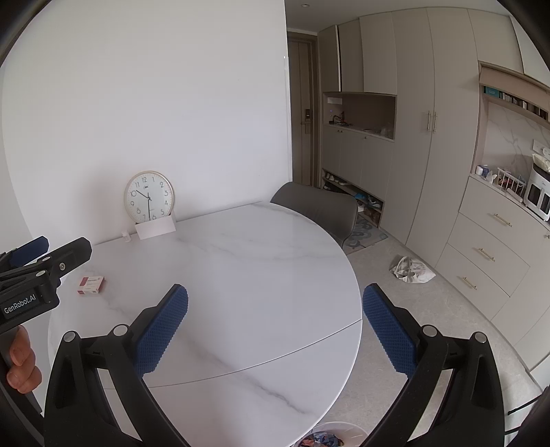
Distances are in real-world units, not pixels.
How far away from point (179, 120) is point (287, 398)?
3.480 ft

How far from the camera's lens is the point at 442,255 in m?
1.414

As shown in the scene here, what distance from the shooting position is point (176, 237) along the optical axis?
0.903 metres

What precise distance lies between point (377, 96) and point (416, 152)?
2.707 ft

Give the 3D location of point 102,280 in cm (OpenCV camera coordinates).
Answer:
(-70.0, 21.9, 63.9)

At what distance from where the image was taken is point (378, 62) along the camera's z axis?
1386mm

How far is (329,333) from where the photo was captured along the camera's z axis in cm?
49.2

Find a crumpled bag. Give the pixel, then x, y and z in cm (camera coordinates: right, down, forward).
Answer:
[411, 270], at (117.7, 37.3, 151.5)

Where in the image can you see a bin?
(327,437)

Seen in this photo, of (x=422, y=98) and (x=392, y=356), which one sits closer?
(x=392, y=356)

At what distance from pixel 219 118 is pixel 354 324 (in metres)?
0.970

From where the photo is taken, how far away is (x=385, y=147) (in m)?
1.782

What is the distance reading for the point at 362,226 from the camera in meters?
2.244

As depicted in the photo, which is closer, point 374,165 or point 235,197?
point 235,197

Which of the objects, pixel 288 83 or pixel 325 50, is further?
pixel 325 50

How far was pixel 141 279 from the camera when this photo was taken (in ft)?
2.231

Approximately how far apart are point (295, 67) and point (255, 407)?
130.86 inches

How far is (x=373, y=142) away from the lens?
1.916 meters

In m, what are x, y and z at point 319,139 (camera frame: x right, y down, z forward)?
(0.647, -1.233, 2.795)
